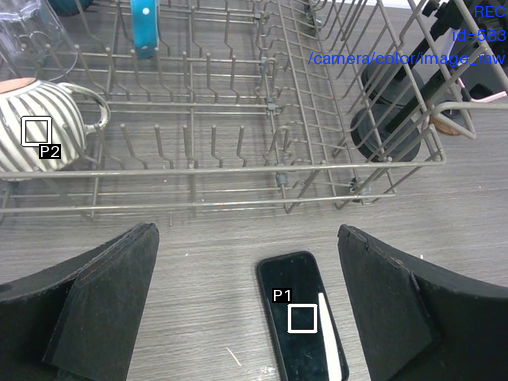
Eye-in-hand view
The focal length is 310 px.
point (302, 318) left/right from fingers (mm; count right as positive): 58
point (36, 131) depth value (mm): 271
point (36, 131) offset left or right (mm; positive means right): -188
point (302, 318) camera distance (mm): 354
